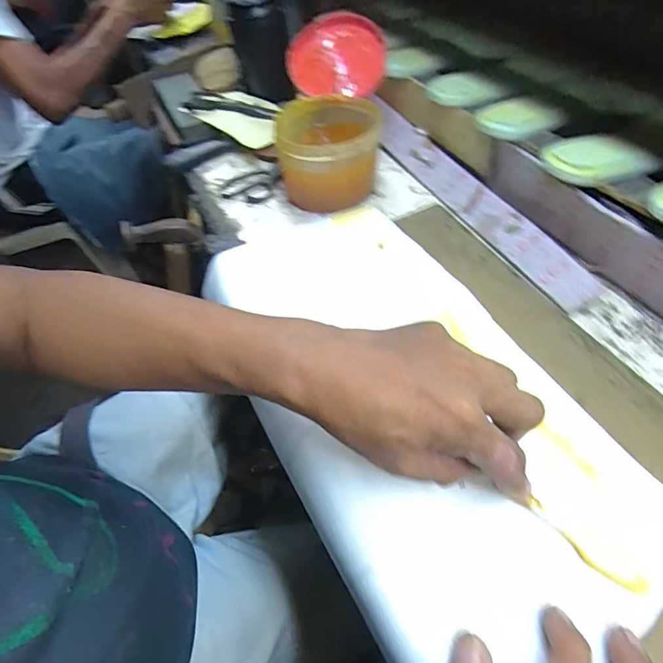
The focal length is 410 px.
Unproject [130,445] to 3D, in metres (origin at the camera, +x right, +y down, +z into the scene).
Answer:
(-0.236, 0.134, 0.477)

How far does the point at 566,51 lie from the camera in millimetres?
565

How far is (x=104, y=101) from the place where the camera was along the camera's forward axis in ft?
2.412

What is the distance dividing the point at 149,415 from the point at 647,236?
0.546 metres

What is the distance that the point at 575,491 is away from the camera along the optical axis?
26.0 cm

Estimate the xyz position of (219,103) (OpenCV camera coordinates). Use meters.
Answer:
(-0.167, -0.340, 0.608)

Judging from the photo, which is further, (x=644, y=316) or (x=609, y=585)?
(x=644, y=316)

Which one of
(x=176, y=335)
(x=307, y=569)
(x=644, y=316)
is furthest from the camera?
(x=307, y=569)

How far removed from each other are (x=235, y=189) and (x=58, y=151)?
772mm

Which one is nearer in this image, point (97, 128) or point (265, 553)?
point (265, 553)

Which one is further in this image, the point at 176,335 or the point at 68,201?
the point at 68,201

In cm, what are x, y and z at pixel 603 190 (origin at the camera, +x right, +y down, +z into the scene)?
(22.6, -11.7, 33.8)

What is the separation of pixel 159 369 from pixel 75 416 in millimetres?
301

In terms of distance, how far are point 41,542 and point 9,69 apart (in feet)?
3.071

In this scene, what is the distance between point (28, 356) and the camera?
28.1cm

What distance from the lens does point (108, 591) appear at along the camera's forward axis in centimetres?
29.3

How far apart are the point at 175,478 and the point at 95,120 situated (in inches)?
36.93

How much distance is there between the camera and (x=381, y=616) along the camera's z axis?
242 millimetres

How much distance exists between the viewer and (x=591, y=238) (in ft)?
1.214

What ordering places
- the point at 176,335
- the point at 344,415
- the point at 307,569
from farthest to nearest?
the point at 307,569 → the point at 176,335 → the point at 344,415

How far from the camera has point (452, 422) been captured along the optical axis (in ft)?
0.667

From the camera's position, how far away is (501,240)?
1.390ft

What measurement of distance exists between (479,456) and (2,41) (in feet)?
3.472
